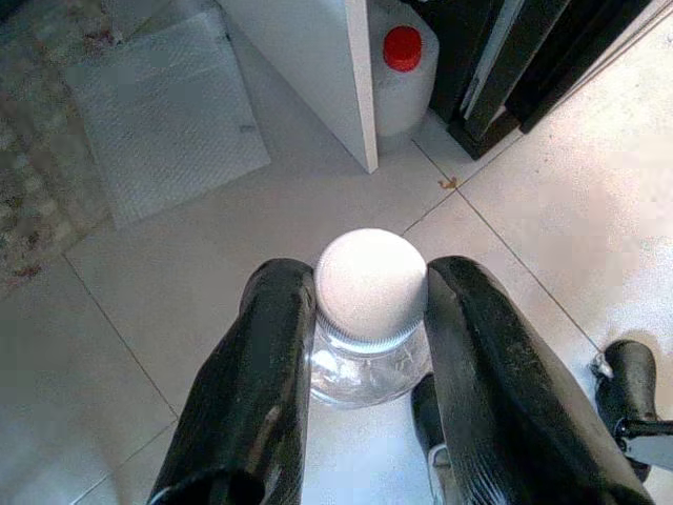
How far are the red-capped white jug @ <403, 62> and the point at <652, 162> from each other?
18.2 inches

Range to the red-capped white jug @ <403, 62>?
18.0 inches

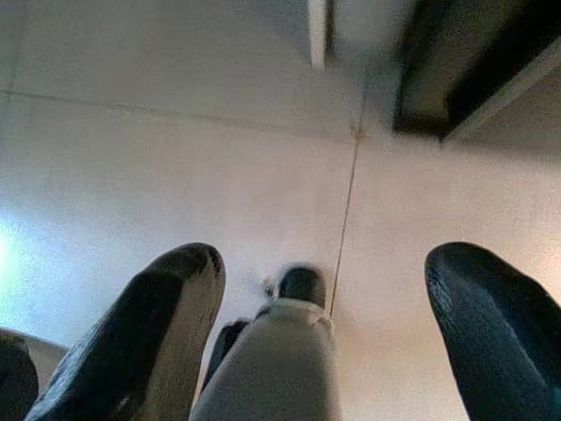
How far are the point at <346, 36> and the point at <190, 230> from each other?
14.2 inches

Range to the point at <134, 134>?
27.3 inches

